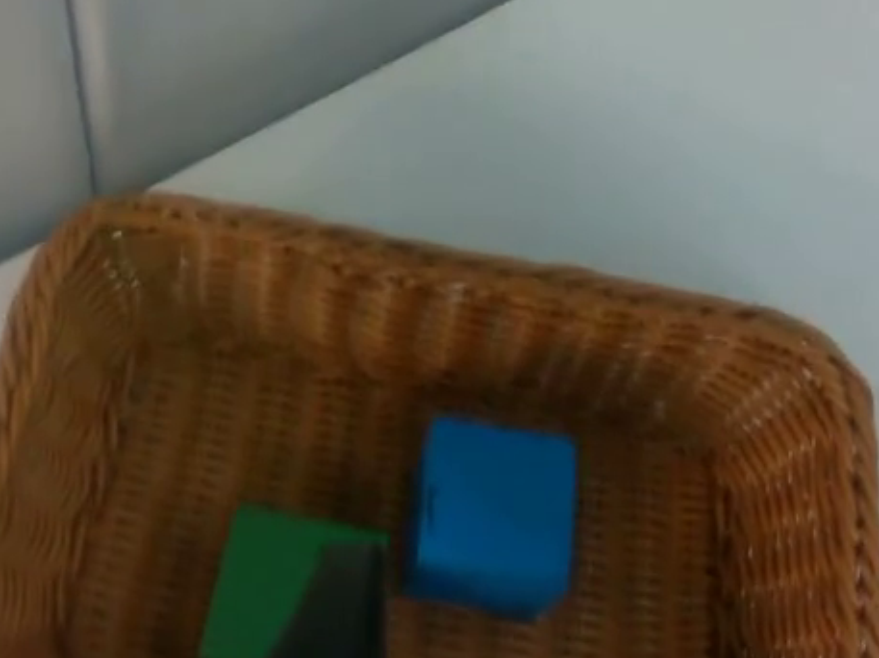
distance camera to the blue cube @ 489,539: 37.6 centimetres
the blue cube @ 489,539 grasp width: 5.1 centimetres
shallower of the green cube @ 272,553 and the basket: the green cube
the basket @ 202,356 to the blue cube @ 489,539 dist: 13.7 centimetres
